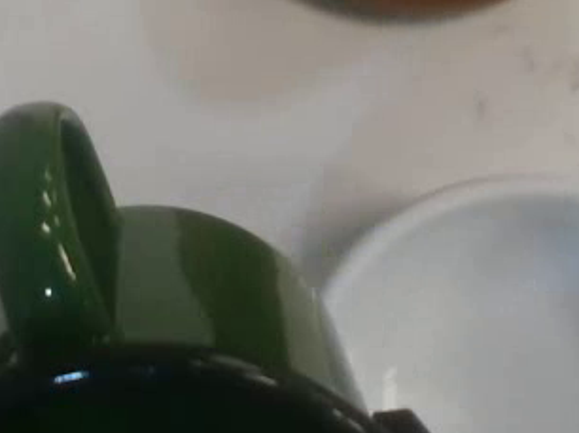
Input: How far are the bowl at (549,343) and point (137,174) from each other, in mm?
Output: ~161 millimetres
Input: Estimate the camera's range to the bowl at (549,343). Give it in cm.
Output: About 41.1 centimetres from the camera.
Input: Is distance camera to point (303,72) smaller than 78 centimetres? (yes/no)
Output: yes
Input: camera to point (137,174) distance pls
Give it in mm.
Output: It's about 430 millimetres away.
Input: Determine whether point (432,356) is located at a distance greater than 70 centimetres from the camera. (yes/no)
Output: no
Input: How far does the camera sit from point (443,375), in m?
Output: Close to 0.412 metres.
